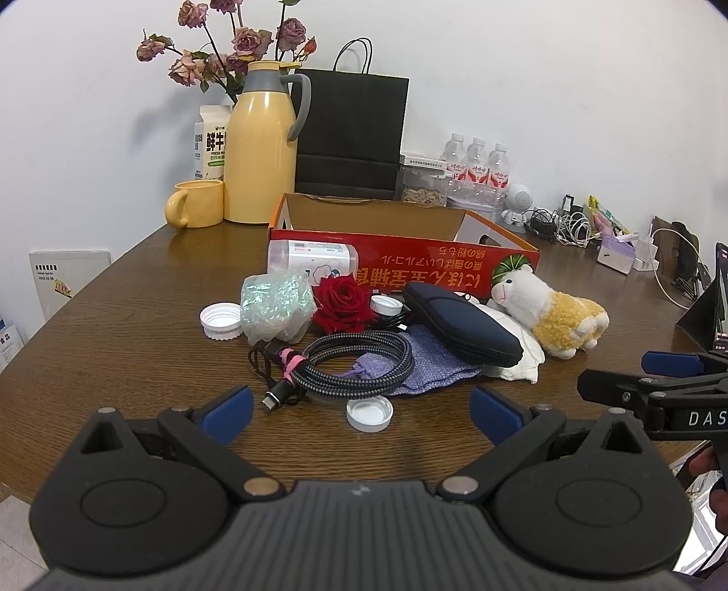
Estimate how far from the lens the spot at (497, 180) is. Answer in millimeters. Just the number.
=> 795
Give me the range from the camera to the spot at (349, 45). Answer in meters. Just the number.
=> 0.636
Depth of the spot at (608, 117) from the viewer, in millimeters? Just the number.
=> 759
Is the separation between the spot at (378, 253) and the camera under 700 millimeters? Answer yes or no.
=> Yes
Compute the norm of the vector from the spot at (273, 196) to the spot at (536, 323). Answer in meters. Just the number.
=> 0.483
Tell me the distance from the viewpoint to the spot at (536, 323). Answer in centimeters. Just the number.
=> 30.4
